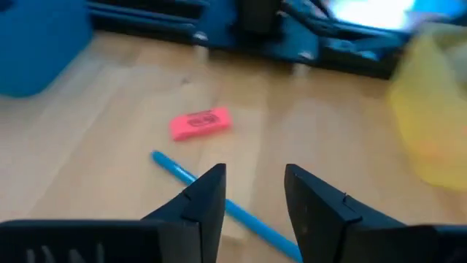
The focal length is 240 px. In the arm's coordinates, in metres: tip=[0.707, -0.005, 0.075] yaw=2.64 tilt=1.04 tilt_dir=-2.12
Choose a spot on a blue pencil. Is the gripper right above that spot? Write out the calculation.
Blue pencil: at (282, 244)
Spot straight below the gripper: (243, 221)
Offset right in the picture ≈ 0.025 m
Offset up in the picture ≈ -0.014 m
Picture right, in the arm's axes = (cos(yaw), sin(yaw)) = (cos(2.64), sin(2.64)) = (-0.877, 0.481)
Picture up, in the arm's axes = (-sin(yaw), cos(yaw)) = (-0.481, -0.877)
Move = offset right × picture right + offset up × picture up = 0.025 × (-0.877, 0.481) + (-0.014) × (-0.481, -0.877) = (-0.015, 0.024) m
New position = tip + move = (0.707, -0.005) + (-0.015, 0.024) = (0.692, 0.019) m
Length of the move = √((-0.015)² + 0.024²) = 0.028 m
Lined up (within 0.02 m)? 0.028 ≥ 0.02, so no
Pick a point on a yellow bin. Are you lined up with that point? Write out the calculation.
Yellow bin: at (428, 88)
Spot straight below the gripper: (243, 221)
Offset right in the picture ≈ 0.139 m
Offset up in the picture ≈ 0.086 m
Picture right, in the arm's axes = (cos(yaw), sin(yaw)) = (cos(2.64), sin(2.64)) = (-0.877, 0.481)
Picture up, in the arm's axes = (-sin(yaw), cos(yaw)) = (-0.481, -0.877)
Move = offset right × picture right + offset up × picture up = 0.139 × (-0.877, 0.481) + 0.086 × (-0.481, -0.877) = (-0.163, -0.009) m
New position = tip + move = (0.707, -0.005) + (-0.163, -0.009) = (0.544, -0.014) m
Length of the move = √((-0.163)² + (-0.009)²) = 0.163 m
Lined up (within 0.02 m)? 0.163 ≥ 0.02, so no
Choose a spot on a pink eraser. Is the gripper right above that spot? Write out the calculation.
Pink eraser: at (193, 124)
Spot straight below the gripper: (243, 221)
Offset right in the picture ≈ -0.041 m
Offset up in the picture ≈ 0.078 m
Picture right, in the arm's axes = (cos(yaw), sin(yaw)) = (cos(2.64), sin(2.64)) = (-0.877, 0.481)
Picture up, in the arm's axes = (-sin(yaw), cos(yaw)) = (-0.481, -0.877)
Move = offset right × picture right + offset up × picture up = -0.041 × (-0.877, 0.481) + 0.078 × (-0.481, -0.877) = (-0.002, -0.088) m
New position = tip + move = (0.707, -0.005) + (-0.002, -0.088) = (0.705, -0.093) m
Length of the move = √((-0.002)² + (-0.088)²) = 0.088 m
Lined up (within 0.02 m)? 0.088 ≥ 0.02, so no
